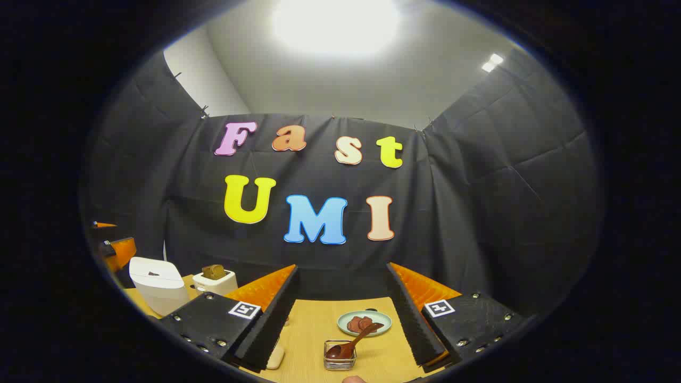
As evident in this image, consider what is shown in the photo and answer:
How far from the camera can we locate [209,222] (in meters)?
0.84

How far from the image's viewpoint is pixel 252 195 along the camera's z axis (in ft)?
3.12

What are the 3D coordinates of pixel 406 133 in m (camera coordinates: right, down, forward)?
(0.558, -0.595, 1.308)

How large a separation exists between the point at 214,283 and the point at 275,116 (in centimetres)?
128.3

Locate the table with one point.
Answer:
[314,324]

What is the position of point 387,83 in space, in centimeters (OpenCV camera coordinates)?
(61.3, -170.4, 179.0)

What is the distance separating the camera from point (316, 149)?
1123 mm

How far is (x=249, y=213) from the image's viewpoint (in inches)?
36.24

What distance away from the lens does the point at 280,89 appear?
2162mm

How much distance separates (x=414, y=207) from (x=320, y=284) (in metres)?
0.80

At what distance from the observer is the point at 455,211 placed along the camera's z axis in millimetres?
821

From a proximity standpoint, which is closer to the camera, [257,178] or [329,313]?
[329,313]

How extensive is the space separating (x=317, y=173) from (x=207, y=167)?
0.81 m

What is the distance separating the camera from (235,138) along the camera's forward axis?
3.323 ft

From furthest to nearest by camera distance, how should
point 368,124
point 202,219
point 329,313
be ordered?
point 368,124 → point 202,219 → point 329,313

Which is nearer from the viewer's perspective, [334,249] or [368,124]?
[334,249]

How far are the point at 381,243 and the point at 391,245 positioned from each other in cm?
6.6

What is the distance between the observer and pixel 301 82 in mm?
2020
